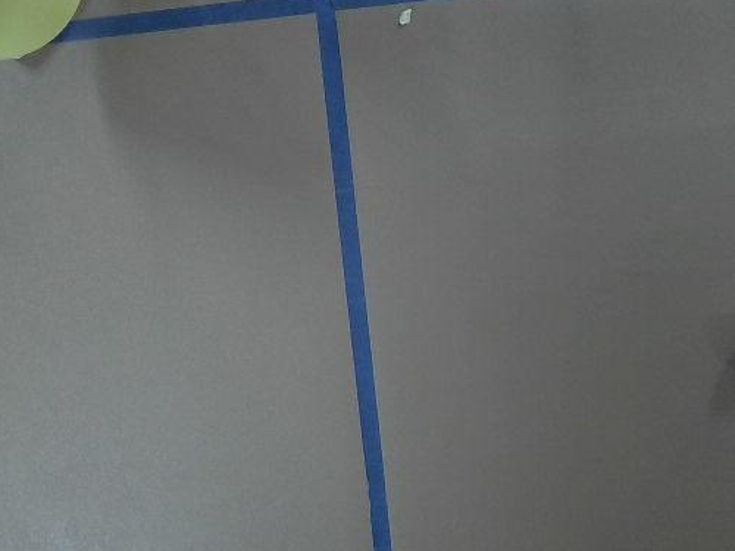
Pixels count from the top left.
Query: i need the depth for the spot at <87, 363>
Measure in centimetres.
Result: 36 centimetres, roughly.
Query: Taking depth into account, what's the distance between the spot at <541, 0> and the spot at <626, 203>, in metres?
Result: Just about 0.11 metres.
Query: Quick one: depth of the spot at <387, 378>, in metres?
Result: About 0.37 metres.
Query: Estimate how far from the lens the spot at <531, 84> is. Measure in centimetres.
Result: It's roughly 35 centimetres from the lens.
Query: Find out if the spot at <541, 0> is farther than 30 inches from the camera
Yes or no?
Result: no
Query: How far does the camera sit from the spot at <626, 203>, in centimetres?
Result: Maybe 36 centimetres.
